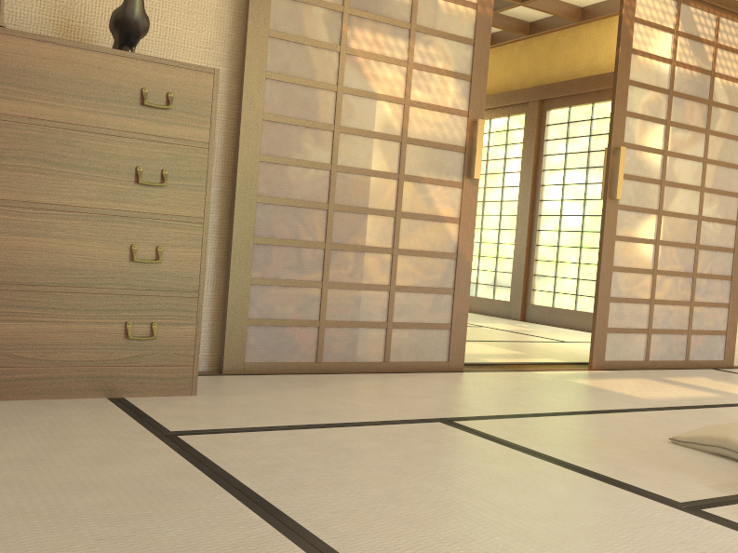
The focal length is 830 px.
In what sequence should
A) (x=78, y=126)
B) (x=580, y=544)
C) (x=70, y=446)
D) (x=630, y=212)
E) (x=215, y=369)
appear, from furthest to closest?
(x=630, y=212), (x=215, y=369), (x=78, y=126), (x=70, y=446), (x=580, y=544)

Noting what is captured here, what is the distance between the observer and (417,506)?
1889 millimetres

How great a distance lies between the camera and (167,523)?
65.2 inches

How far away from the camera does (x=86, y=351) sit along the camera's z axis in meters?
2.81

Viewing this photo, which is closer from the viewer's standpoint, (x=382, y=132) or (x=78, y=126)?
(x=78, y=126)

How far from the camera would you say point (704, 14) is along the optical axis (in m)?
5.07

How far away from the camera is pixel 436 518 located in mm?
1819

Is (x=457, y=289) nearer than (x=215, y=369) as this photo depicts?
No

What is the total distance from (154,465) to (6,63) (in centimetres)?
142

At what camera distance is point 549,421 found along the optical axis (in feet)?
10.0

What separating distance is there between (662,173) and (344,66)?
2.23 metres

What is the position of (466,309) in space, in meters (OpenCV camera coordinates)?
(0.50, 0.17, 4.25)

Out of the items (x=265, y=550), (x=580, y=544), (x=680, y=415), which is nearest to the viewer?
(x=265, y=550)

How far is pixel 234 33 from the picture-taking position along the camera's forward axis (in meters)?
3.62

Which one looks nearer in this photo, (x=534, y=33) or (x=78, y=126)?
(x=78, y=126)

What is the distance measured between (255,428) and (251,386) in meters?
0.75

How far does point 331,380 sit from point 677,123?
282cm

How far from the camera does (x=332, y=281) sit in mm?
3846

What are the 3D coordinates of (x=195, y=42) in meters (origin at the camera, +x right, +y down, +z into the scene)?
(-0.74, -1.00, 3.54)

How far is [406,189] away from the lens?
402 cm

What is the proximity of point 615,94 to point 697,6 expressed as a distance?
0.90 meters

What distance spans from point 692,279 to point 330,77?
9.12 feet

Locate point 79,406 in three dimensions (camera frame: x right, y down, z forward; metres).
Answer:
(-0.94, 0.42, 2.69)
